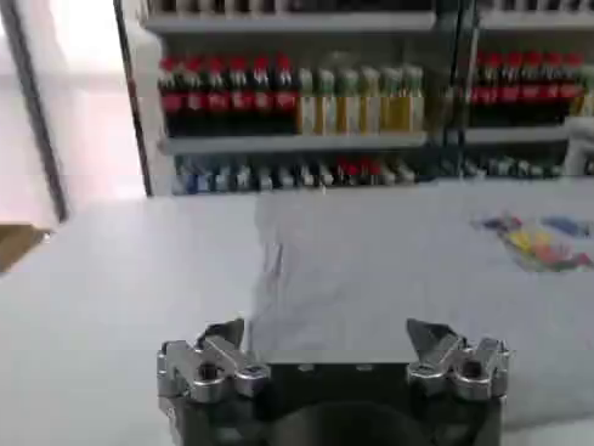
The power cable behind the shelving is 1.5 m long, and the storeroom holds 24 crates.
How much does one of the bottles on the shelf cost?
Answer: I can't tell what a bottle costs from this photo.
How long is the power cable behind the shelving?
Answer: The power cable is 1.5 m long.
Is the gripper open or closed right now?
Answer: The gripper is open, with its two fingers apart.
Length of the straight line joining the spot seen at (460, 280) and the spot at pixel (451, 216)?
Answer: About 0.5 feet.
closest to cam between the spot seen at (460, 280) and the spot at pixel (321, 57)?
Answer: The spot seen at (460, 280).
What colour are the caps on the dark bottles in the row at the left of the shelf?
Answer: Their caps are red.
